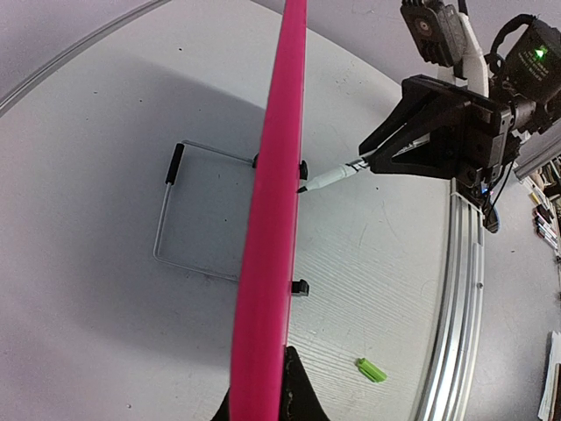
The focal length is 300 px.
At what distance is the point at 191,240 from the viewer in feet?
1.04

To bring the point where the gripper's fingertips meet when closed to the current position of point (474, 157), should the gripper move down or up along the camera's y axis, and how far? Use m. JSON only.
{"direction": "up", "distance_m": 0.088}

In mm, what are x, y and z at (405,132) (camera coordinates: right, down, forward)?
(92, -50, 189)

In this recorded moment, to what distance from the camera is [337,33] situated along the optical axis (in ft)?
2.07

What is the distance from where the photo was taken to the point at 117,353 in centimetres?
23.8

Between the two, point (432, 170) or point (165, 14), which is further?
point (165, 14)

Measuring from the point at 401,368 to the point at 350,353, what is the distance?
86 millimetres

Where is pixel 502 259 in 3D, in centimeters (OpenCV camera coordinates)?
(46.7, 11.0, 47.6)

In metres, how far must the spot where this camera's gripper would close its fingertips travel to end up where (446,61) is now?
0.21

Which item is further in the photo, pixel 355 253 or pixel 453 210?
pixel 453 210

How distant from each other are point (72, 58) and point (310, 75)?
430 mm

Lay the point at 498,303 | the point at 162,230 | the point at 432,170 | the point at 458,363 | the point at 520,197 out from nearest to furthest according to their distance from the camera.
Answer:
the point at 432,170, the point at 162,230, the point at 458,363, the point at 498,303, the point at 520,197

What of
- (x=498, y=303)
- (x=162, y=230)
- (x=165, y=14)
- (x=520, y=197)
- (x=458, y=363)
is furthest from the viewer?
(x=520, y=197)

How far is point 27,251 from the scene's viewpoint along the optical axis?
0.24m

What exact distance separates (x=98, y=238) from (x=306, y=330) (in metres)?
0.25

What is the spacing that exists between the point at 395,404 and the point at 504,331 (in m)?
0.29

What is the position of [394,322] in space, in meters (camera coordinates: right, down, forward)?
(0.159, 0.154, 0.350)

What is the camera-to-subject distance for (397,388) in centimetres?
30.9

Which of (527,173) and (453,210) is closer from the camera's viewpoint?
(453,210)

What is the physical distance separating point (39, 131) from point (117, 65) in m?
0.16

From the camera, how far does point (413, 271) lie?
1.307ft

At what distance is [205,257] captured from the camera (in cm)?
31.4

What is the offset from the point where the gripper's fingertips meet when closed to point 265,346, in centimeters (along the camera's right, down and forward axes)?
(-0.2, -2.7, -4.4)

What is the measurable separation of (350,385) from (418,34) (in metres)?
0.35

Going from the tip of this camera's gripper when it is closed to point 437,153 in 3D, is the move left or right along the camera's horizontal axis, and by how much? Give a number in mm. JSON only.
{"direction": "right", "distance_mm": 128}

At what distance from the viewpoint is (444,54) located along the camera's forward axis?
6.53 inches

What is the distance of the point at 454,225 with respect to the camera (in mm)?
467
